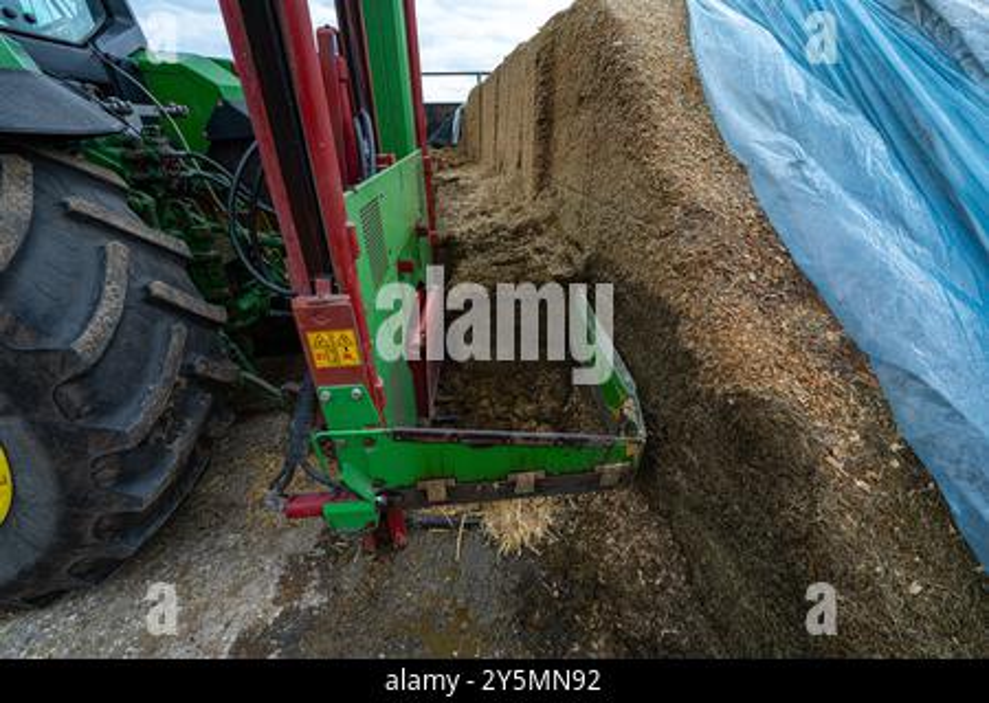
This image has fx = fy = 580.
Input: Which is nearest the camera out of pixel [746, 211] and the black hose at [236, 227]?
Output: the black hose at [236, 227]
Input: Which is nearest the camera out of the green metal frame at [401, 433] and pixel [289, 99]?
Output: pixel [289, 99]
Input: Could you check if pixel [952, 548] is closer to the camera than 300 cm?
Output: yes
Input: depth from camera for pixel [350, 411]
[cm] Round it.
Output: 198 cm
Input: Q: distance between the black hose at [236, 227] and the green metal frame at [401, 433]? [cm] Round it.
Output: 94 cm
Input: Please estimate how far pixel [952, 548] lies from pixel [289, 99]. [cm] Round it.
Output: 245 cm
